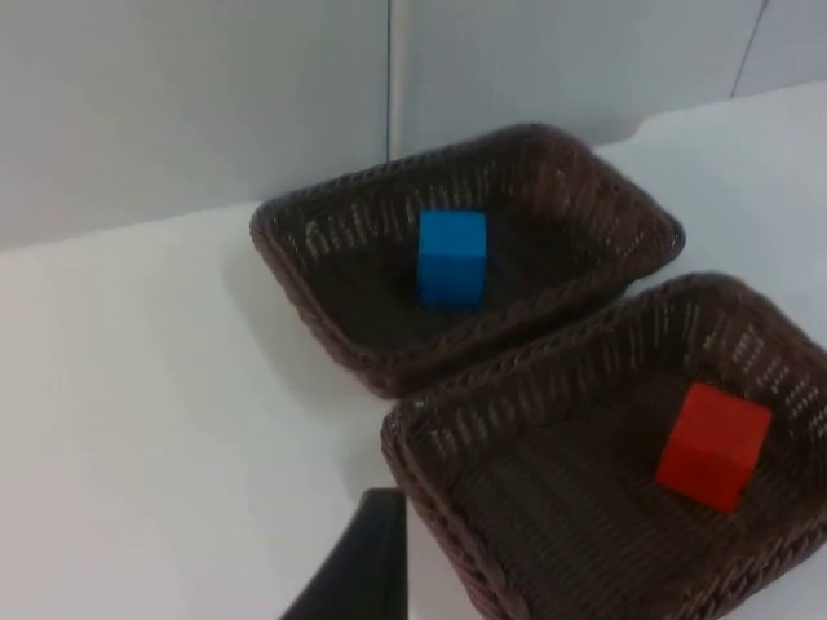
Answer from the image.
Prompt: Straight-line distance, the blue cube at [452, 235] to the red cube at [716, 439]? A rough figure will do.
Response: 9 inches.

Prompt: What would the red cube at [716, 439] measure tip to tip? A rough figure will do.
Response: 3 inches.

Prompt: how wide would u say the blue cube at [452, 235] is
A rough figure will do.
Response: 2 inches.

